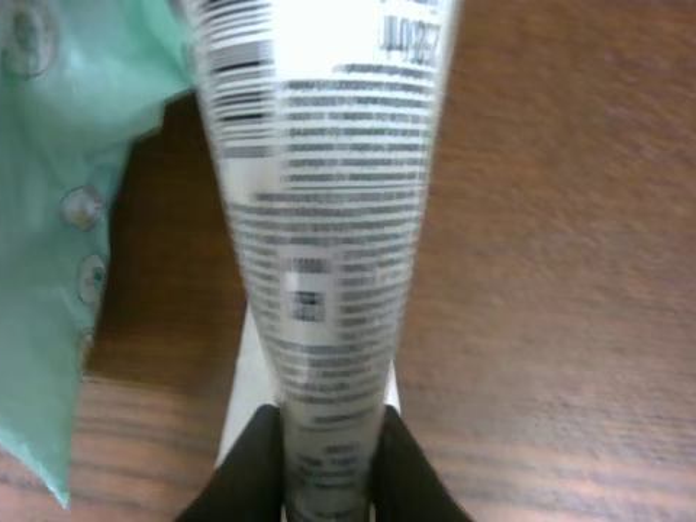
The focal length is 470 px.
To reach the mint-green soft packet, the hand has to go left.
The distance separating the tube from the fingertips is 6.8 centimetres.
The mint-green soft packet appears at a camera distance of 7.6 centimetres.
